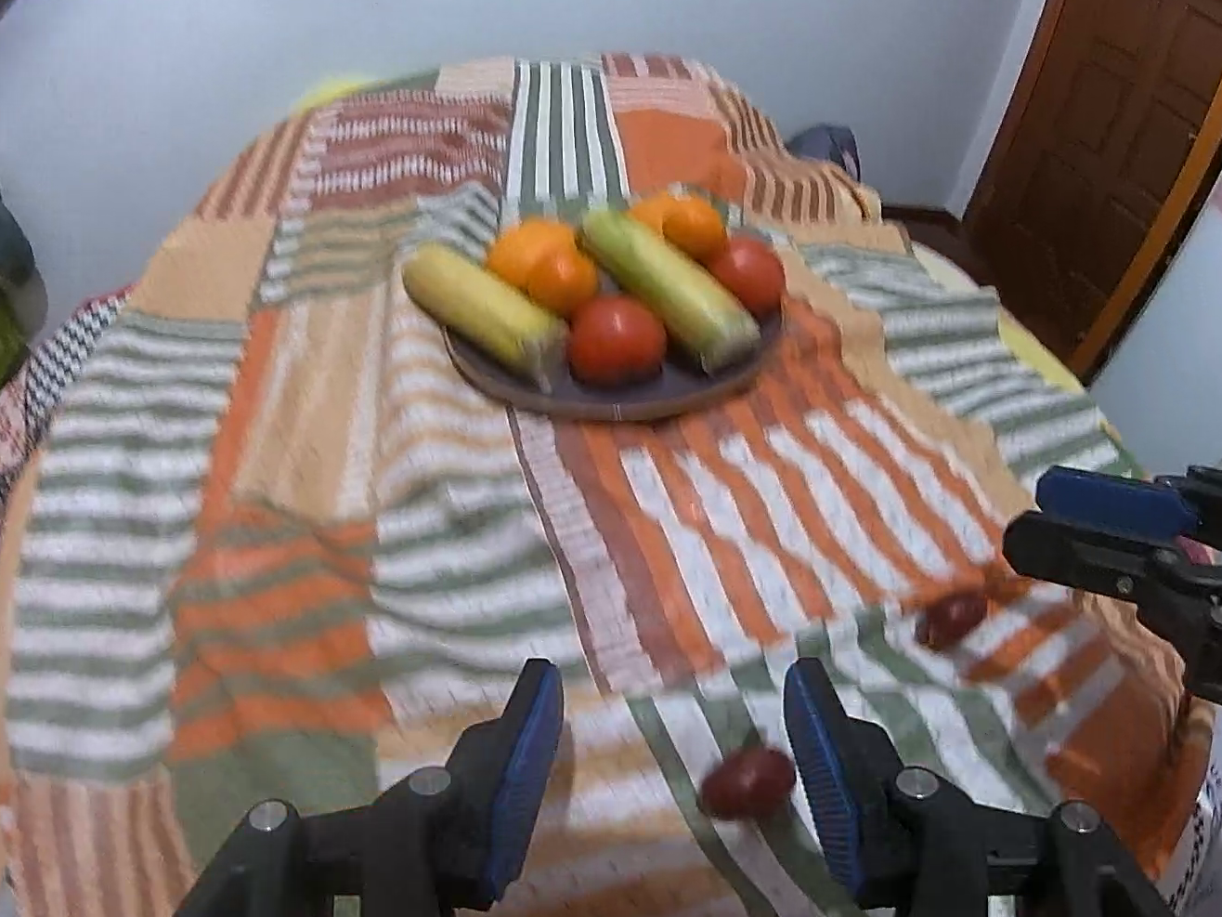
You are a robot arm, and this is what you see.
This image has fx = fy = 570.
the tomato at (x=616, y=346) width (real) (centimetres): 4.7
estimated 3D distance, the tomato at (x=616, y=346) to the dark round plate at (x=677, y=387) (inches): 1.4
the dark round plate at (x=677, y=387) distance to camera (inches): 10.8
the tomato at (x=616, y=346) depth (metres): 0.259
